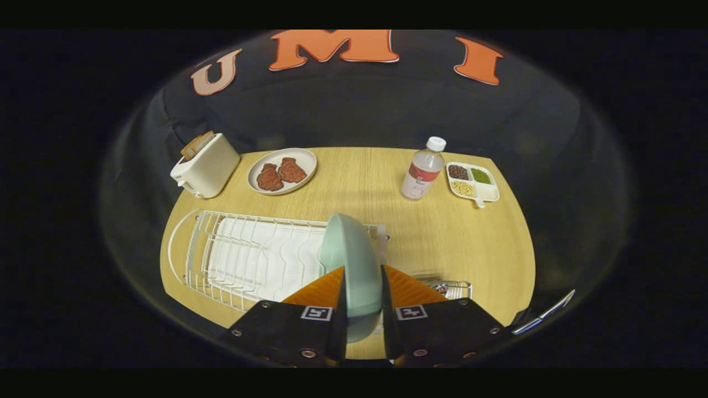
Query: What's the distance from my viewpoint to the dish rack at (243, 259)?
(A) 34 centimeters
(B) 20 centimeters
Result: A
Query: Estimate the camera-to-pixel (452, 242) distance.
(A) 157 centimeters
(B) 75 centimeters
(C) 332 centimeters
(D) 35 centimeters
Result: D
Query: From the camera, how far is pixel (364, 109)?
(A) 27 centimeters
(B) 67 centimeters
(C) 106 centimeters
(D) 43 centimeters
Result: D
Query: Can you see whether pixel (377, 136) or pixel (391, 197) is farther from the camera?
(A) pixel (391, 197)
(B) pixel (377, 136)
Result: B
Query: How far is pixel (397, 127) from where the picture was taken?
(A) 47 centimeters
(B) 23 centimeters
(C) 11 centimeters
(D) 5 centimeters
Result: A
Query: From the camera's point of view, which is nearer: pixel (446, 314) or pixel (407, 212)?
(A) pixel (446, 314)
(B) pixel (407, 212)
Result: A
